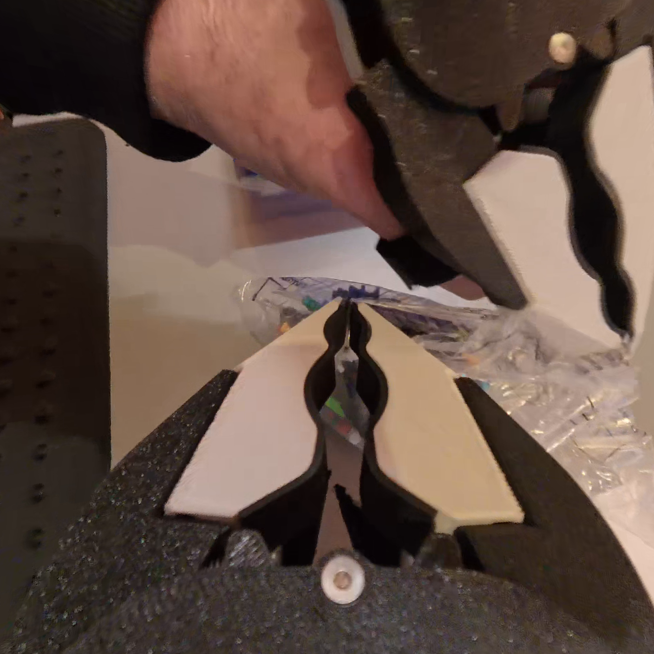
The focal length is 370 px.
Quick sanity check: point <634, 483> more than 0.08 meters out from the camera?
yes
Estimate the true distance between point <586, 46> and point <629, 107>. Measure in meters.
roughly 0.023 meters
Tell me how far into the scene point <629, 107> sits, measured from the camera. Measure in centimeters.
About 9.7 centimeters from the camera.
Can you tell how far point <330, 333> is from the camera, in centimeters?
Looks like 11.7 centimeters.
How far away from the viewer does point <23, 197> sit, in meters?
0.298 meters or so.
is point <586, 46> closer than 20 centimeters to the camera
yes
